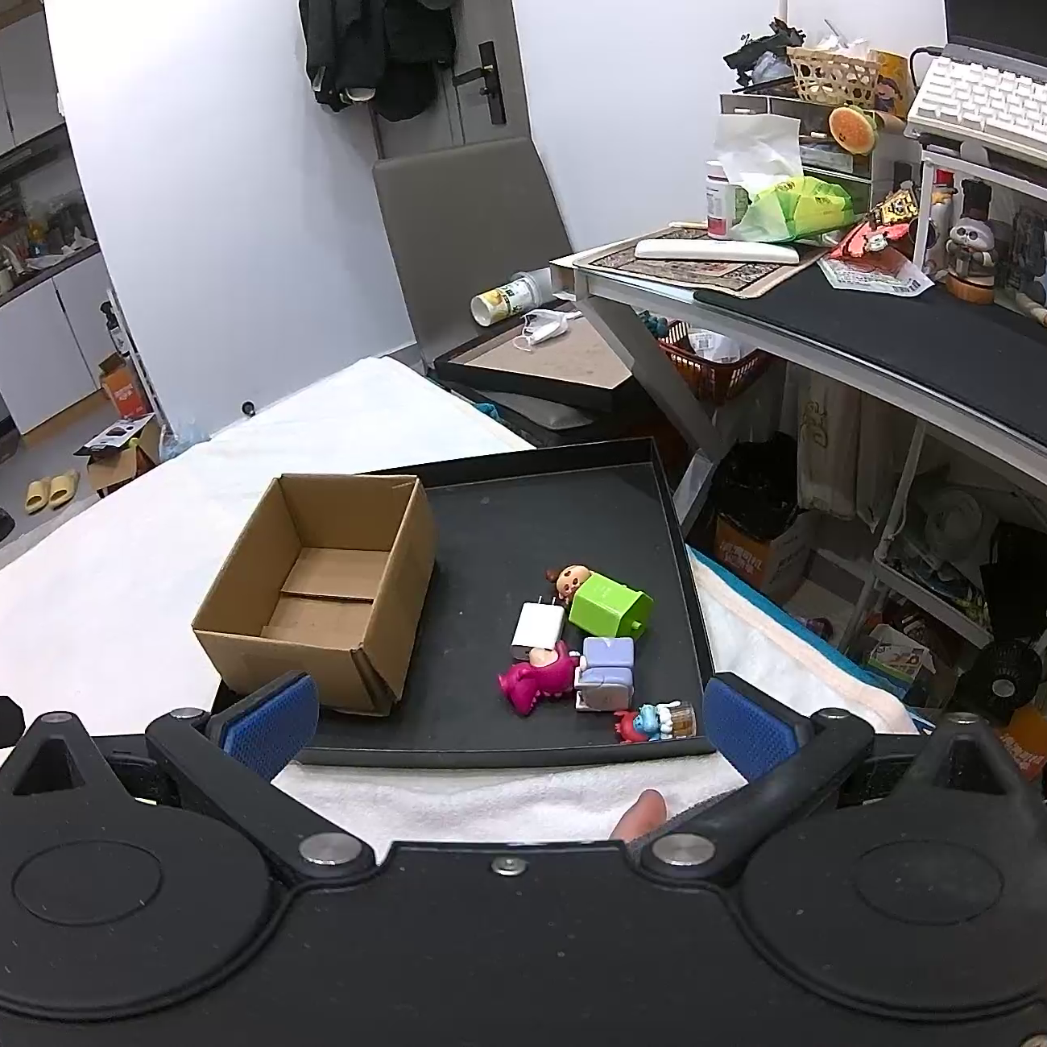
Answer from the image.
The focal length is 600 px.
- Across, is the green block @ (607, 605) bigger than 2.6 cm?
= Yes
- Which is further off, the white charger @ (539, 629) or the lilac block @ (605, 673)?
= white charger
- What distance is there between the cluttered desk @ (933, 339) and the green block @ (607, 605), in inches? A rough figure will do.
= 14
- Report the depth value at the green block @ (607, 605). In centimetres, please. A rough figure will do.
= 47
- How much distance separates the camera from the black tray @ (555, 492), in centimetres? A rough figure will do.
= 65
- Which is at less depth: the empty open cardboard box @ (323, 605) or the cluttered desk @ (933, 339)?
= cluttered desk
